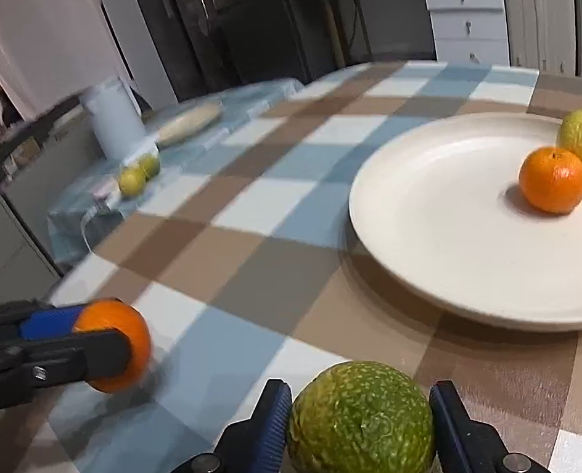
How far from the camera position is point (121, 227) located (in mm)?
369

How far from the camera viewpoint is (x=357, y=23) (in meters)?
2.008

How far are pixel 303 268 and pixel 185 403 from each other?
10.0cm

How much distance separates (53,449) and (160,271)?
0.151m

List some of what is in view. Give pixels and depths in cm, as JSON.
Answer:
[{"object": "cream plate", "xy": [464, 267], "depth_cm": 17.6}, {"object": "green-yellow citrus fruit", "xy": [362, 437], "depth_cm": 8.2}, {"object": "mandarin", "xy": [552, 179], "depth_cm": 16.8}]

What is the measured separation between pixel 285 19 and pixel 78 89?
81.42 inches

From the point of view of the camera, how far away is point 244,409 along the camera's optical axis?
15.9 cm

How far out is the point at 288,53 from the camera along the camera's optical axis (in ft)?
6.381

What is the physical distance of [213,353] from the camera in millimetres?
192

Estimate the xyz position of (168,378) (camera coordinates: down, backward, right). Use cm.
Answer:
(7.4, -18.9, -7.0)

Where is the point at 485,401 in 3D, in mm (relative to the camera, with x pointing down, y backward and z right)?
(63, -123, 75)

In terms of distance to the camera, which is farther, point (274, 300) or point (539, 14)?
point (539, 14)

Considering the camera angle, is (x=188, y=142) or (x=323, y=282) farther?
(x=188, y=142)

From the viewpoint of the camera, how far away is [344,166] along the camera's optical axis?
0.302m

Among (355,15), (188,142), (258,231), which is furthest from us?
(355,15)

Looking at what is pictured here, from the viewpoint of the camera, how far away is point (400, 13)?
1871 mm

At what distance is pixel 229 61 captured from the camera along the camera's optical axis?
2312mm

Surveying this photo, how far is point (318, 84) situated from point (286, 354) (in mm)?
463
